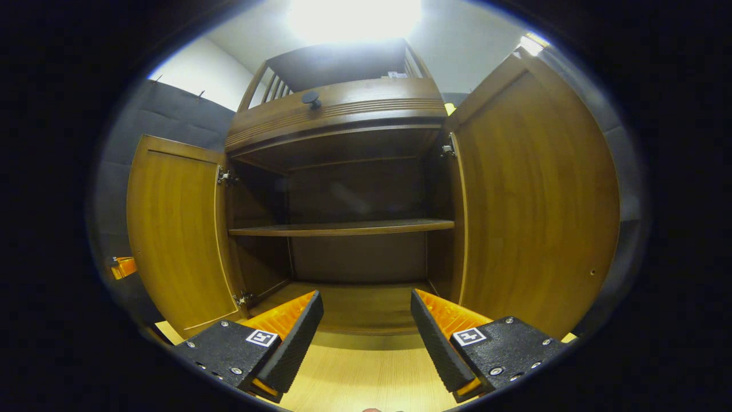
Query: Report the depth value at the surface at [490, 159]. In millimetres, please.
Result: 190
Query: Find the real distance, not the image one, between the surface at [490, 159] and the surface at [284, 170]. In millimetres, please.
Result: 668
Query: does the surface at [347, 228] exceed 600 millimetres in distance from the camera
Result: nope
Query: Under 910 millimetres from the camera, the surface at [284, 170]?
Result: yep
